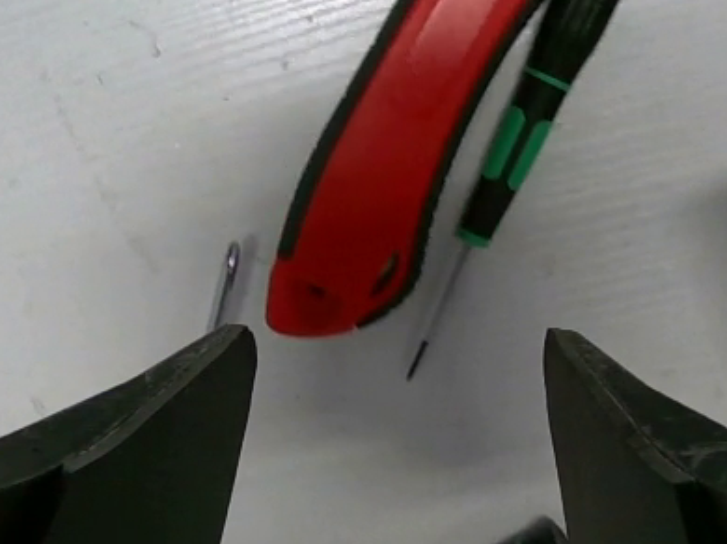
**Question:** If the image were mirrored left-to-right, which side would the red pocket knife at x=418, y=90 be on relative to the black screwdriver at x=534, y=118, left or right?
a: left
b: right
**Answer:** b

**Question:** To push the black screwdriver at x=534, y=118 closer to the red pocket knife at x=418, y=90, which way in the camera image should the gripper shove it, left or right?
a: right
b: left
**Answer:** b

